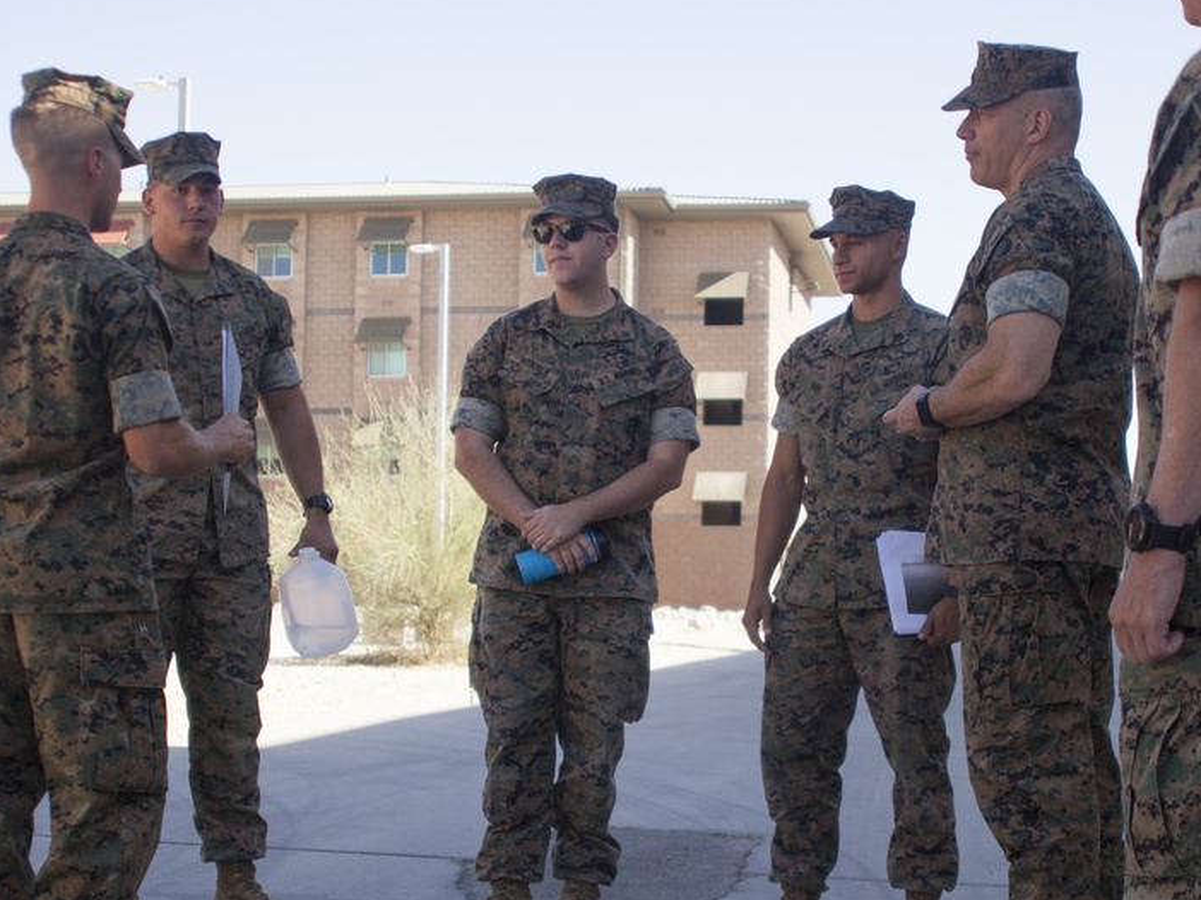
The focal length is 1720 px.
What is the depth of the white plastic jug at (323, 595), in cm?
510.5
